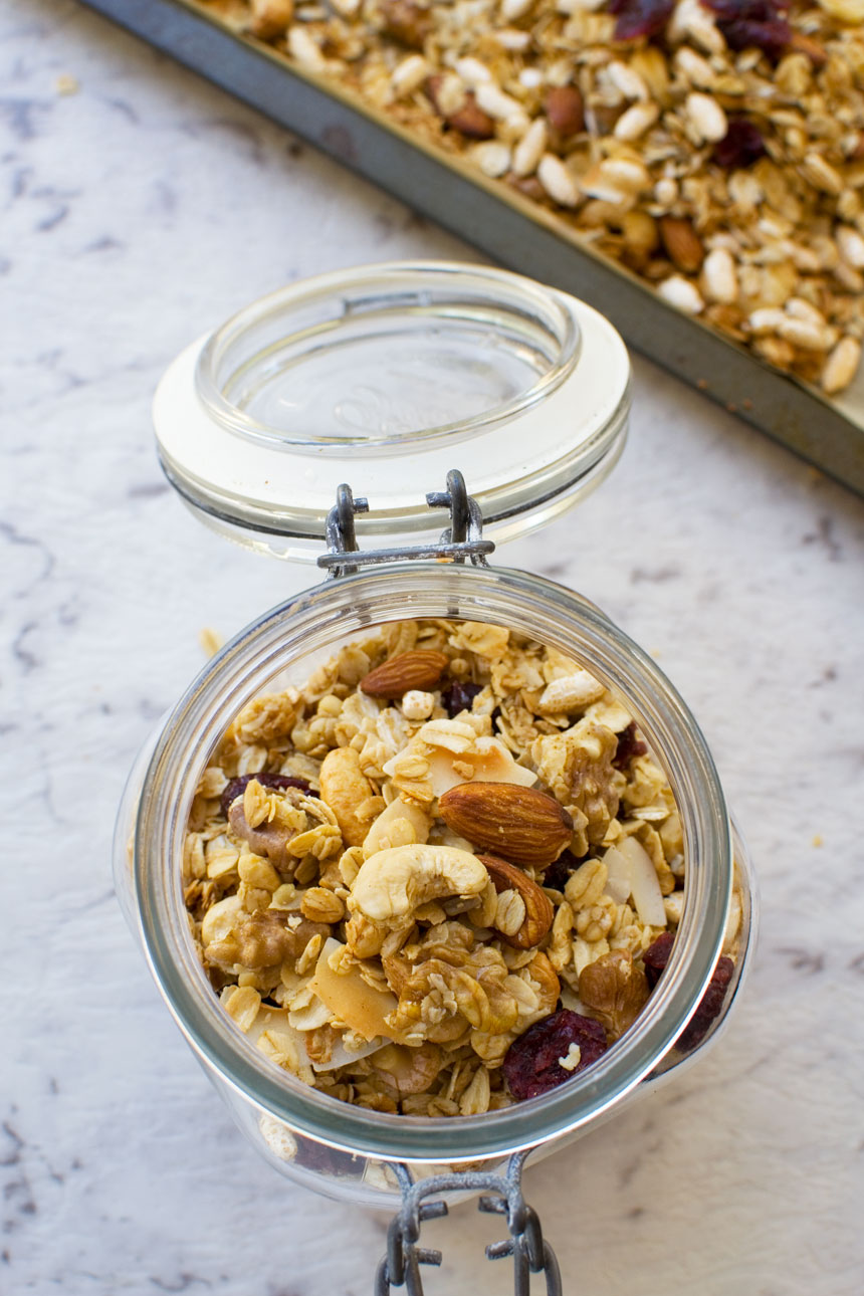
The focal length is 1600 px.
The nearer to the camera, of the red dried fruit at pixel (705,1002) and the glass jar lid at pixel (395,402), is the red dried fruit.
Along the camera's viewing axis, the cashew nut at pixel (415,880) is 10.1 in out.
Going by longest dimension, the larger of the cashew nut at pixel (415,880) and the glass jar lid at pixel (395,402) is the glass jar lid.
